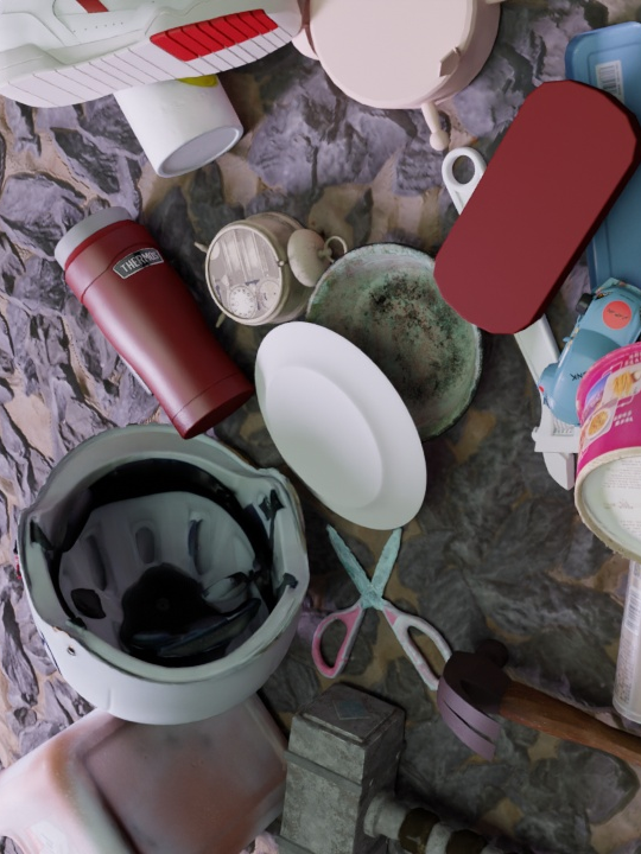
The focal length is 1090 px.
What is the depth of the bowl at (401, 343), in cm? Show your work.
Edge pixels: (336, 259), (472, 399)
Physical size parallel to the image plane: about 15.1 cm
Apparent size = sqrt((472 - 336)^2 + (399 - 259)^2) = 195 px
Depth = focal length * physical size / apparent size = 1090 * 15.1 / 195 = 84.4 cm
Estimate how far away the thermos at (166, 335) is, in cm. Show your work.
Edge pixels: (81, 221), (223, 419)
Physical size parallel to the image plane: about 21.5 cm
Apparent size = sqrt((223 - 81)^2 + (419 - 221)^2) = 244 px
Depth = focal length * physical size / apparent size = 1090 * 21.5 / 244 = 96.0 cm
